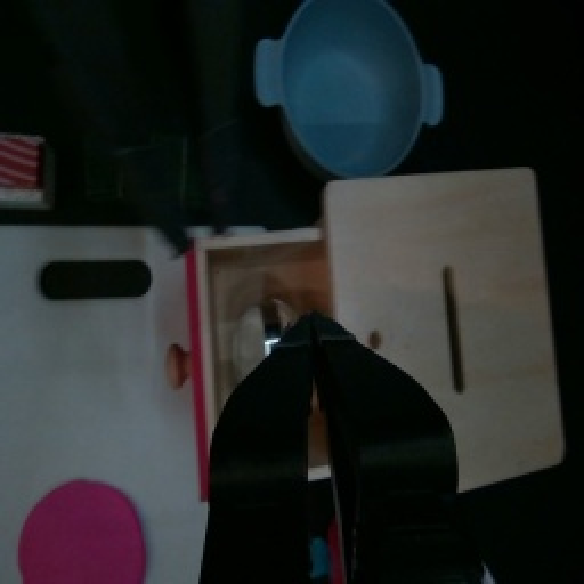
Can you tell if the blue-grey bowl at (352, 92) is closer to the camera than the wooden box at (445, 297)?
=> nope
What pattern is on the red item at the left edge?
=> Pale stripes
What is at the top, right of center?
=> A blue pot or bowl with two handles
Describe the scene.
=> A black gripper reaches over an open wooden drawer with a pink front and a round knob, which holds a shiny metallic object. The drawer sticks out of a light wooden box with a slot in its top, and a blue two-handled bowl sits above it. To the left are a white board with a dark handle slot, a round pink piece and a red striped item, all in dim light.
